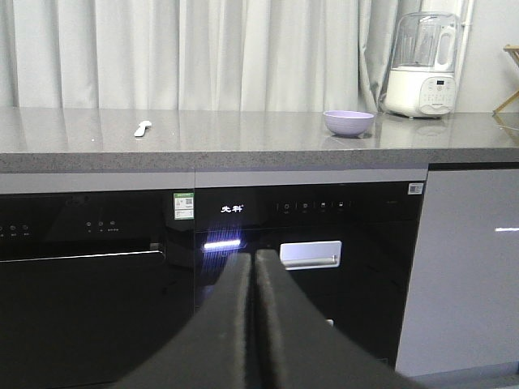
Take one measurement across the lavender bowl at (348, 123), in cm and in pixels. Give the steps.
Real size ≈ 11.7 cm
Edges: (325, 122), (371, 125)
Apparent size = √((371 - 325)² + (125 - 122)²) = 46 px
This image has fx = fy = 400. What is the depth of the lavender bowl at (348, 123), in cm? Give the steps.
Depth = focal length · real size / apparent size = 400 · 11.7 / 46 = 101.7 cm
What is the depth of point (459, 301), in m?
1.178
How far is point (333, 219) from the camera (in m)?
1.013
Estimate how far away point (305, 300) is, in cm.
8.9
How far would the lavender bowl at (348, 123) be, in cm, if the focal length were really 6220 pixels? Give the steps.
Depth = focal length · real size / apparent size = 6220 · 11.7 / 46 = 1582.0 cm
